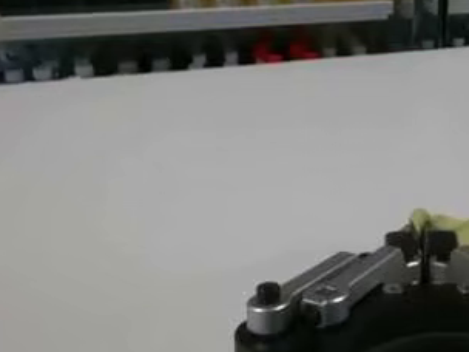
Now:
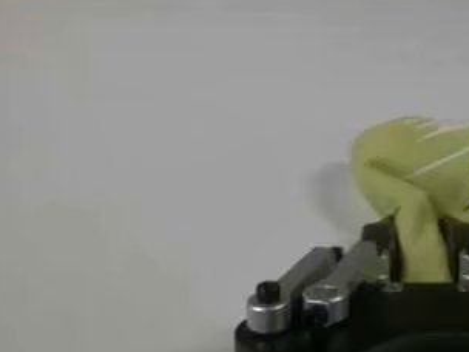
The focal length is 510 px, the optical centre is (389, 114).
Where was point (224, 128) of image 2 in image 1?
[214, 290]
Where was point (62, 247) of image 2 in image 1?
out of view
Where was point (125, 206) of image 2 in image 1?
out of view
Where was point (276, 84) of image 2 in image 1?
[246, 212]
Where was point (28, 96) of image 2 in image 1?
out of view
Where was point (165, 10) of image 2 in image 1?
[69, 143]
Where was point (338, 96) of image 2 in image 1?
[320, 211]
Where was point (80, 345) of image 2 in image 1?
out of view
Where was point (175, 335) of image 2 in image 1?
out of view
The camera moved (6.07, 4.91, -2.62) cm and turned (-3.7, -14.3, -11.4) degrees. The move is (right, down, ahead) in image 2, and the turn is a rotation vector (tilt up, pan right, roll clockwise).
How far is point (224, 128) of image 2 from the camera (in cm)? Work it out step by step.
In image 1: (214, 290)
Lens distortion: small
Corrected for the turn = (214, 290) rotated by (3.7, 14.3, 11.4) degrees = (323, 222)
Parallax in x = 323 − 224 = 99 px
Pixels from centre = 323 − 389 = -66 px
Depth = (focal length × move right − pixels from centre × move ahead) / parallax = (510 × 6.07 − (-66) × (-2.62)) / 99 = (3095.7 − 172.92) / 99 = 2922.78 / 99 = 29.5 cm
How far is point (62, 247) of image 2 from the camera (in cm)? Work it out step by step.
In image 1: out of view, so can't triangulate
Estimated depth ≈ 20.9 cm
